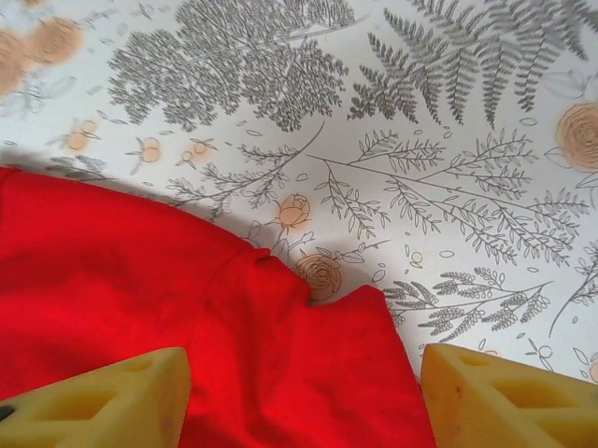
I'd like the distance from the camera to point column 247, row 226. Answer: about 21.0 centimeters
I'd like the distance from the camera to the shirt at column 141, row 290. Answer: about 18.9 centimeters
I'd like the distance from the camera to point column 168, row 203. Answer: about 21.3 centimeters
